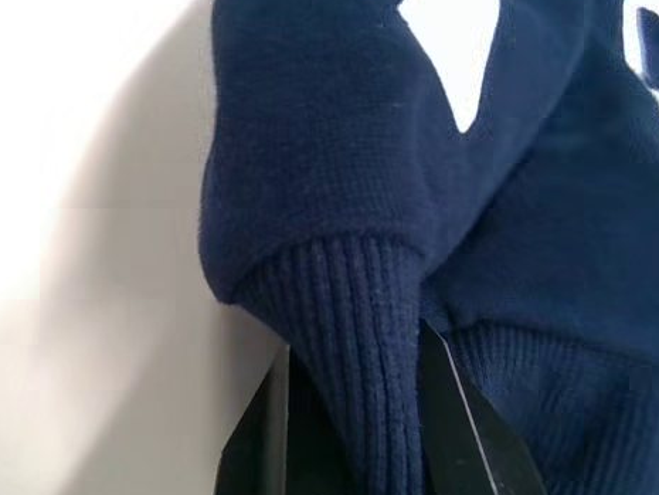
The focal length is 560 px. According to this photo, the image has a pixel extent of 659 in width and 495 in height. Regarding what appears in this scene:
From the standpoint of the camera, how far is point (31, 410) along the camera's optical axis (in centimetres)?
8.9

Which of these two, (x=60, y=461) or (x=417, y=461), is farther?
(x=60, y=461)

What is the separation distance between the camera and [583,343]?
0.322 ft

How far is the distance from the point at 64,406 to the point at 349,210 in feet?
0.200

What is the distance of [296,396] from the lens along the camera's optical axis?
0.208 feet

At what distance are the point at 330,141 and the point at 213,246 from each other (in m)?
0.020

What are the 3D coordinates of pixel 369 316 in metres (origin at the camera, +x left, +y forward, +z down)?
(-0.004, 0.061, 0.008)

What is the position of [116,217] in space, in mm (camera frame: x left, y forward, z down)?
(42, 109, -6)

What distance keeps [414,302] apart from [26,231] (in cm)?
7.4

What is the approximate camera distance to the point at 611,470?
0.090 meters

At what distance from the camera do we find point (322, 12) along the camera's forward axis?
3.62 inches

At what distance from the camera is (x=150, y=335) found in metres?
0.102

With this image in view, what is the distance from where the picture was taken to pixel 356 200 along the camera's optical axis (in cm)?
6.7

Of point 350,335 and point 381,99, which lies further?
point 381,99

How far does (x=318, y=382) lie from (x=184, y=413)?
4.7cm

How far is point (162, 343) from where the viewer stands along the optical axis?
0.334 ft

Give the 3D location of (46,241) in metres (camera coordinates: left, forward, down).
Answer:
(0.052, 0.101, -0.001)

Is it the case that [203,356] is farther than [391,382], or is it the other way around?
[203,356]

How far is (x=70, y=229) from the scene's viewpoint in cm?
10.4

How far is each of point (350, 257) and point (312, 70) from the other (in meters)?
0.034

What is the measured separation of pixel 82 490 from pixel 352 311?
2.32 inches
